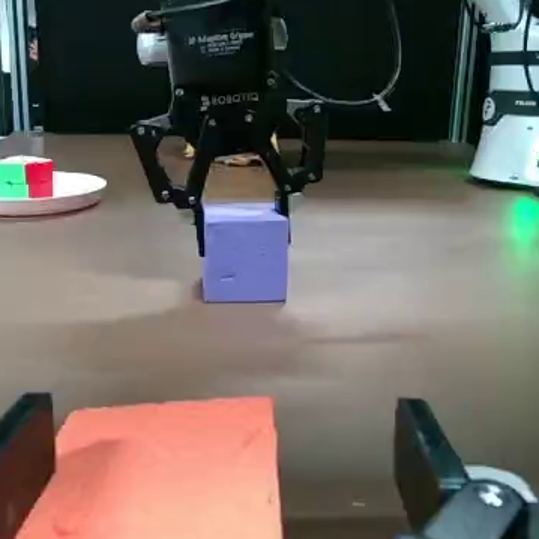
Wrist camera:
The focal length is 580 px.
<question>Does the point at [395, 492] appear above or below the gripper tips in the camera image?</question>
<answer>below</answer>
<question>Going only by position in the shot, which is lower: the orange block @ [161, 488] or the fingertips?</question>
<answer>the orange block @ [161, 488]</answer>
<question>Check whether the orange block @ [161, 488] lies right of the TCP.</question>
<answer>no</answer>
